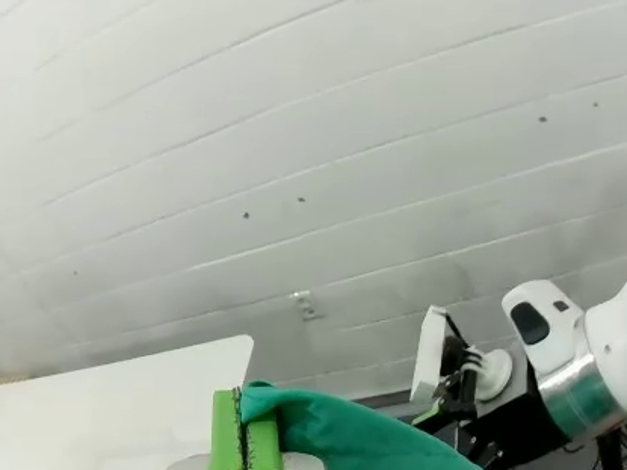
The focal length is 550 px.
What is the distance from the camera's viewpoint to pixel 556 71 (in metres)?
1.26

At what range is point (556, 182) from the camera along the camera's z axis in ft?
4.74

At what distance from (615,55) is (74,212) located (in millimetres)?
1664

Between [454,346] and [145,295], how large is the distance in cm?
164.1

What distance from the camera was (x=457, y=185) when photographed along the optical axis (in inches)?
58.70

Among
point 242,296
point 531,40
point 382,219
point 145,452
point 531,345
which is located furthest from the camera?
point 242,296

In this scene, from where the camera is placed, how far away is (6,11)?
4.181ft

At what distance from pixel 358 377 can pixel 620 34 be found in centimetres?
144.3

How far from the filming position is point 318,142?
1457 millimetres

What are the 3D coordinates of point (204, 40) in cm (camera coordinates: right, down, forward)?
(-27.0, -49.9, 131.3)

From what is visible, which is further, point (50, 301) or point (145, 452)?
point (50, 301)

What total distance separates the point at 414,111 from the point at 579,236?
655 millimetres

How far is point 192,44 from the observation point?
4.338ft

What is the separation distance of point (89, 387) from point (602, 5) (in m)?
1.64

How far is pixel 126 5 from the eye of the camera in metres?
1.26

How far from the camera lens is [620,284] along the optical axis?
1.62 m

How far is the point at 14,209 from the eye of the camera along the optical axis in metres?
1.68

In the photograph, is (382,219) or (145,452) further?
(382,219)

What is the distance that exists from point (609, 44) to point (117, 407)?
4.997 ft

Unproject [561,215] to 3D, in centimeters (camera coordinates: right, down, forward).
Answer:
(73.3, -6.5, 150.4)

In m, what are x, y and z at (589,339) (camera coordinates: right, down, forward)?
(0.185, 0.067, 0.328)

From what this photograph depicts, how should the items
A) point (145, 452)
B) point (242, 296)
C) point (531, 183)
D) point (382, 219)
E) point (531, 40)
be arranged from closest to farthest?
point (145, 452), point (531, 40), point (531, 183), point (382, 219), point (242, 296)

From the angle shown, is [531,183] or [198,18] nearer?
[198,18]
